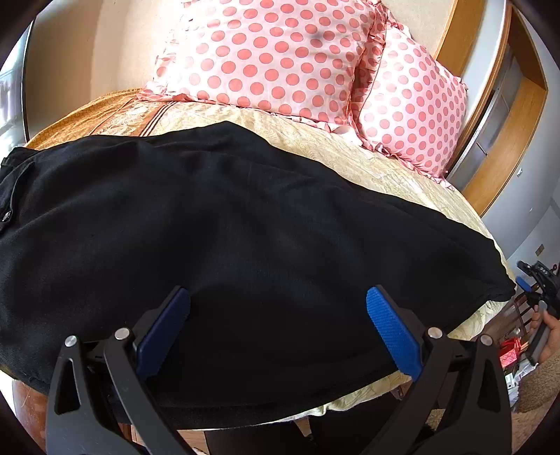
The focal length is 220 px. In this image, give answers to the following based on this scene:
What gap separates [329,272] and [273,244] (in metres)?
0.045

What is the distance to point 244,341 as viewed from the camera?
0.101 meters

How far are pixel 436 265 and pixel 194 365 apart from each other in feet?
0.761

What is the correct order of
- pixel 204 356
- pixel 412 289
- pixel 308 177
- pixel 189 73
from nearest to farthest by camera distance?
pixel 204 356
pixel 412 289
pixel 308 177
pixel 189 73

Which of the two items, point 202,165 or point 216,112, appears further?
point 216,112

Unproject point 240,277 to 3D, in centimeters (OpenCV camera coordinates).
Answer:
(-2.3, 2.9, 12.6)

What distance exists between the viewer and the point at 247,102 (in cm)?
39.2

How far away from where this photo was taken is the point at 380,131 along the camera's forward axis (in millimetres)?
472

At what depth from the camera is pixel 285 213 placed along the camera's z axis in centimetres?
17.2

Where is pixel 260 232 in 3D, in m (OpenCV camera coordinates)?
(-0.013, 0.002, 0.154)

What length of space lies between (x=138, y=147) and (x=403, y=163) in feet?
1.980

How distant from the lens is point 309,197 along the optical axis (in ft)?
0.611

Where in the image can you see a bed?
[413, 175]

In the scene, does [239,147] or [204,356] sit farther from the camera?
[239,147]

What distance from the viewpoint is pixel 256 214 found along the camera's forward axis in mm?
164

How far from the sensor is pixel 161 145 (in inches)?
7.01

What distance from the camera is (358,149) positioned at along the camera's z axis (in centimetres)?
42.8

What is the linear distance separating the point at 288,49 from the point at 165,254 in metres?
0.453
